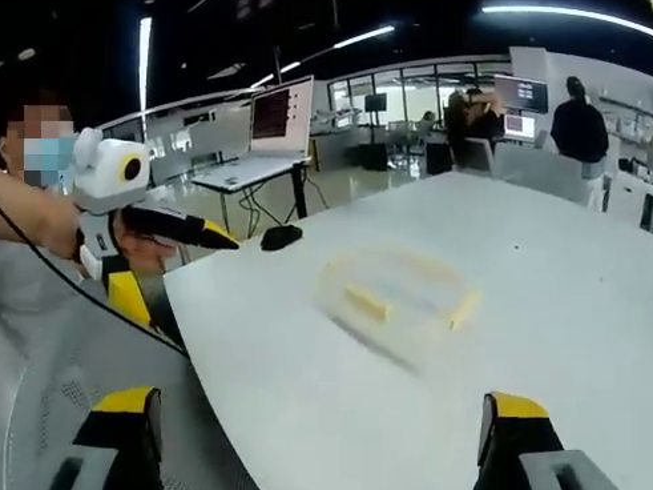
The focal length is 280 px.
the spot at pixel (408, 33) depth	3.875 meters
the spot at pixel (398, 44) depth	4.289 meters
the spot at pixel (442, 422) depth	0.209 meters
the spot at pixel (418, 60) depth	4.350 meters
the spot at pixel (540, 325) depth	0.288 meters
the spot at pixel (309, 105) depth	0.698 meters
